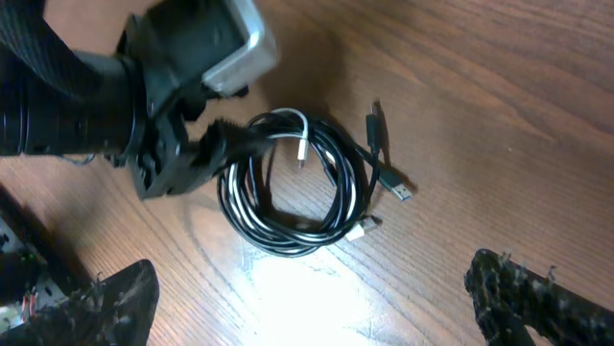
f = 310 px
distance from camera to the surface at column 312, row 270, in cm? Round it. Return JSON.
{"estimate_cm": 28}
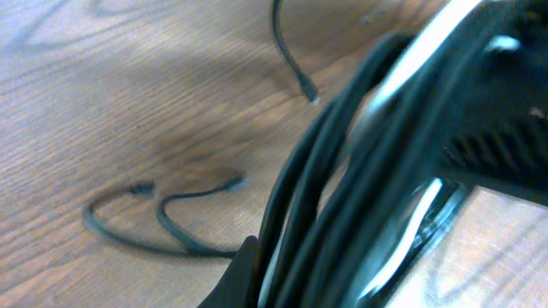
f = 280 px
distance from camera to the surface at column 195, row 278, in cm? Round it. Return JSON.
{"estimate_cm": 25}
